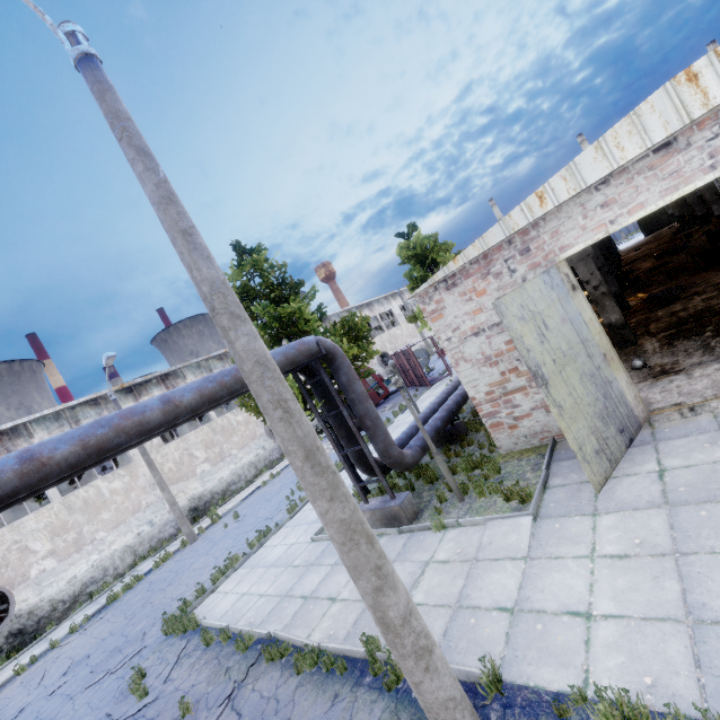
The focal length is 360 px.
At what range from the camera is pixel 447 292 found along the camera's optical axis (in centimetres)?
943

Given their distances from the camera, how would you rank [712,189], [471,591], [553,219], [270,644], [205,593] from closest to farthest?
[471,591] → [270,644] → [553,219] → [205,593] → [712,189]

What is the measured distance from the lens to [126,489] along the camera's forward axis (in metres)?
21.5

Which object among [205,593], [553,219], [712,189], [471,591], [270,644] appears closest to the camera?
[471,591]

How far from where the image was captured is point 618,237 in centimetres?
6041

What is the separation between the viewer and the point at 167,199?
391 centimetres

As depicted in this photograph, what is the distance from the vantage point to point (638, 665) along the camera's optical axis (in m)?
3.81

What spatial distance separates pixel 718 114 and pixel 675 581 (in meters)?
7.25

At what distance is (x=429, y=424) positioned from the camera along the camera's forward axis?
11579 millimetres

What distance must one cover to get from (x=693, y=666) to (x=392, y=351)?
141 feet

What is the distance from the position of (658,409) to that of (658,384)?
4.56 ft

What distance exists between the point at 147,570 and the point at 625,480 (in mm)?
21469

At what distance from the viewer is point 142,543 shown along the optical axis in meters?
21.0

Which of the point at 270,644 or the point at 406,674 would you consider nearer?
the point at 406,674

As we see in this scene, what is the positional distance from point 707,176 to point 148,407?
1027 cm

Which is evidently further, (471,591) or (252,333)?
(471,591)

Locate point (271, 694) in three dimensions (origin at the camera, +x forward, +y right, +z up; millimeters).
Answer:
(6107, -1499, -5655)

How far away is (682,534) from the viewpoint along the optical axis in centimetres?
494

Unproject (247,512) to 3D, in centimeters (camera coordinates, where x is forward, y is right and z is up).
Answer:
(1877, -584, -794)

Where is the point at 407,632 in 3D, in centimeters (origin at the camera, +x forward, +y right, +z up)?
(387, 51, -292)

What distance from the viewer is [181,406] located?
627 cm

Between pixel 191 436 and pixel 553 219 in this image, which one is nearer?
pixel 553 219

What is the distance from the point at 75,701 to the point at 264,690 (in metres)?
7.34
